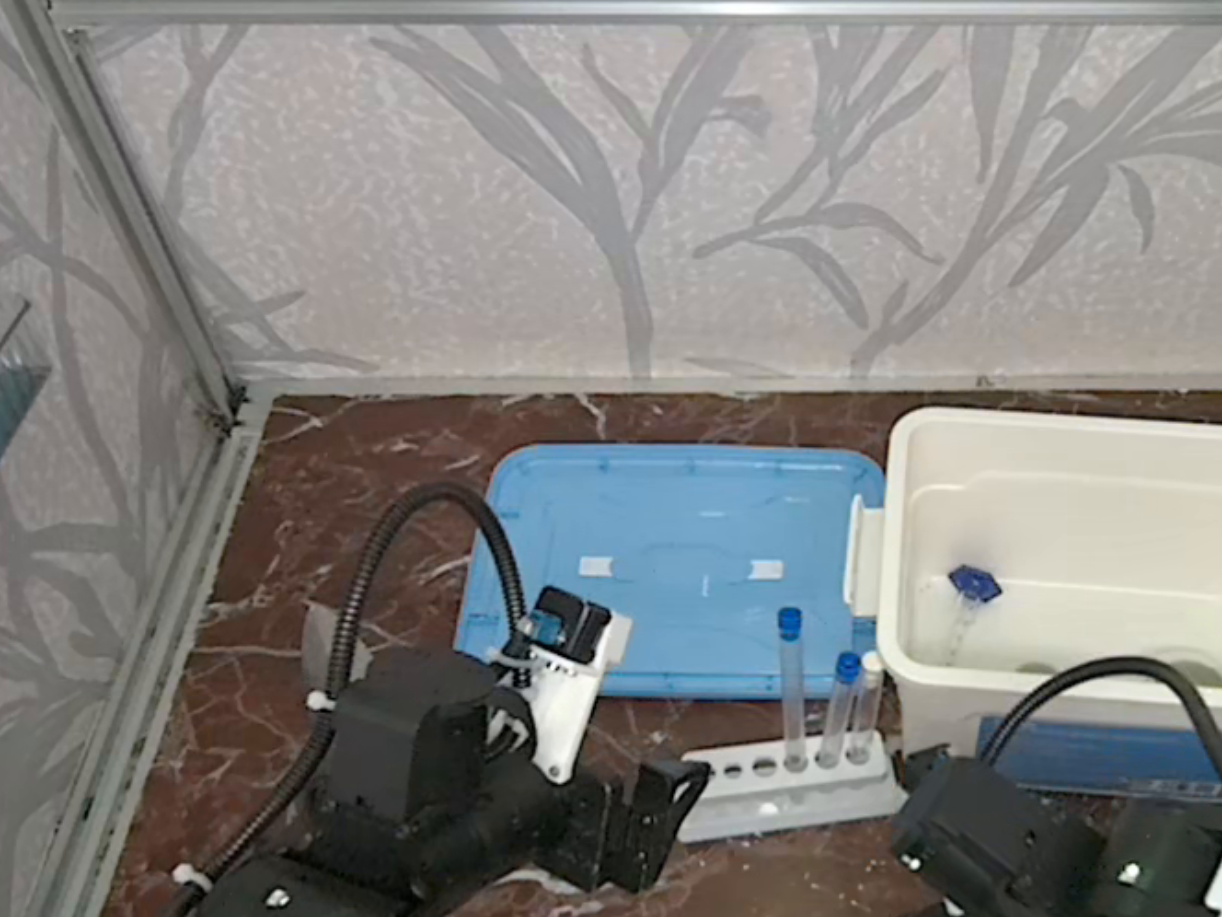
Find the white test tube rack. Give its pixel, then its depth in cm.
(783, 785), 94.7 cm
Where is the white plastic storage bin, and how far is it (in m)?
(1002, 549), 1.087 m
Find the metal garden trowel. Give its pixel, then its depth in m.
(319, 619), 1.108 m
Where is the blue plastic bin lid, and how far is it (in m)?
(703, 551), 1.120 m
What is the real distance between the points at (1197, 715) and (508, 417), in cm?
76.7
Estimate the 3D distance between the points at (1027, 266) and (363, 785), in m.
0.802
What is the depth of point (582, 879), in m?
0.696
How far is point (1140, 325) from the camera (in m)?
1.253
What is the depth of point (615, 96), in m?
1.061
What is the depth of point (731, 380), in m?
1.262
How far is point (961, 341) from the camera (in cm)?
126.4
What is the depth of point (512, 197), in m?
1.136
